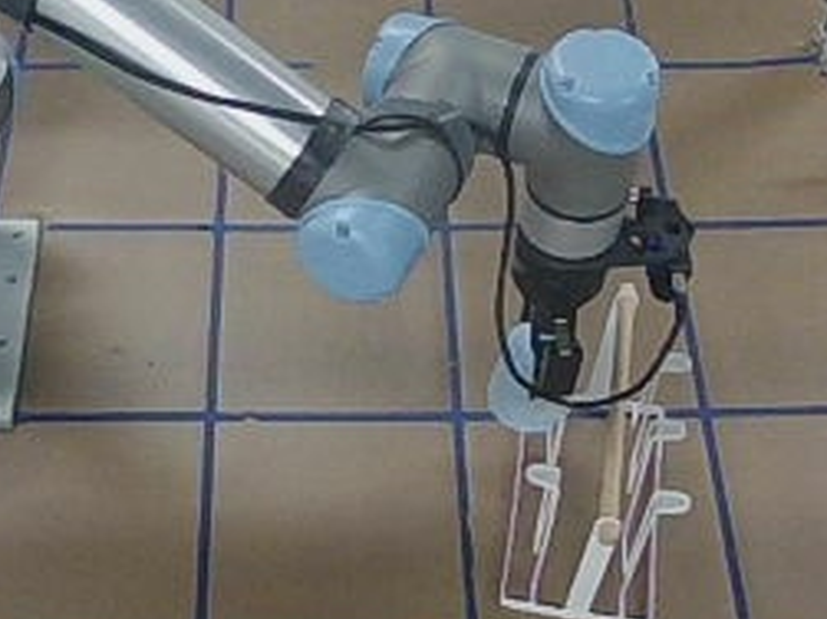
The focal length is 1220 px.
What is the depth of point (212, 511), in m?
1.13
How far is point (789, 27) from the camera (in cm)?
144.1
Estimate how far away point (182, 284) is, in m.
1.26
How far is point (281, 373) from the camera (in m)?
1.20
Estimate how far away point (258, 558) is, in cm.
110.6
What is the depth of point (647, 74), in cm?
77.1
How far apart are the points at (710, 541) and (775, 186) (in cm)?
44.9
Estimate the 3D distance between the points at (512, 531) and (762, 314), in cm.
36.6
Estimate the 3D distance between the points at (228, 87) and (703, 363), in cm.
65.1
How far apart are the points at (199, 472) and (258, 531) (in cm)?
8.5
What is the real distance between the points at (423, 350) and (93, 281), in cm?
35.0
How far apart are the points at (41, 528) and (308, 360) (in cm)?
30.9
